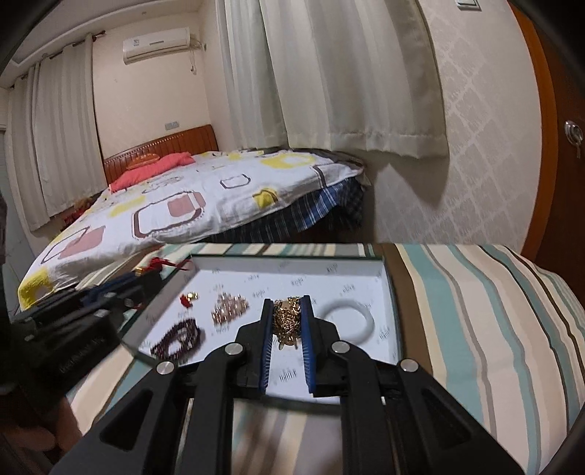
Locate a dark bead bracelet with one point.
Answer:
(179, 340)

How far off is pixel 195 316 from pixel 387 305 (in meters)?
0.26

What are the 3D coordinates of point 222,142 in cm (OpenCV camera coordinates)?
(-72.9, -124.7, 230.8)

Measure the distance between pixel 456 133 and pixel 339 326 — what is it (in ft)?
2.30

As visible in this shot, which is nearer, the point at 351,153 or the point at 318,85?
the point at 318,85

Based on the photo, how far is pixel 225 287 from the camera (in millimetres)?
341

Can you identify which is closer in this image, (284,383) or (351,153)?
(284,383)

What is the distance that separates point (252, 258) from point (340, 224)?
80.4 cm

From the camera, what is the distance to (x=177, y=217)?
25.57 inches

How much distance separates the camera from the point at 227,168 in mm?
993

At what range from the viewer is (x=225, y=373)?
6.3 centimetres

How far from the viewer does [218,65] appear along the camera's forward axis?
1620 mm

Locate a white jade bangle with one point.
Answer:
(347, 320)

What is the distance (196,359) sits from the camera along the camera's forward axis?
22.7 cm

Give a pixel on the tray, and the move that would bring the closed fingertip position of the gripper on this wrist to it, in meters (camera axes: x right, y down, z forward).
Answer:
[384, 292], offset (0.130, 0.020, 0.143)

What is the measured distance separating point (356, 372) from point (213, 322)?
25.6 cm

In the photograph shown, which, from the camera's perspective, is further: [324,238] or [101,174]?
[101,174]

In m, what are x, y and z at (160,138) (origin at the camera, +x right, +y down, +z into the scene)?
(-1.423, -1.283, 2.038)

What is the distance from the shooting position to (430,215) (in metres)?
0.70

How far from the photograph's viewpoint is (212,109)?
2.14 meters
